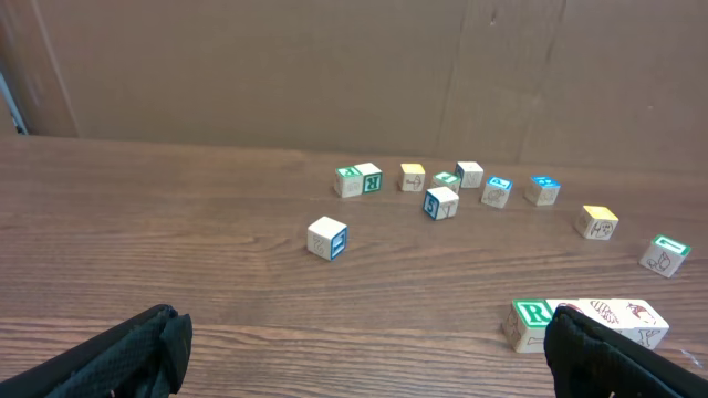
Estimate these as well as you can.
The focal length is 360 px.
The remaining forward travel before the fingers are even with the pale football-picture cube at pixel (328, 232) is 24 cm.
Horizontally, the pale football-picture cube at pixel (328, 232) is offset from the gripper to the left.
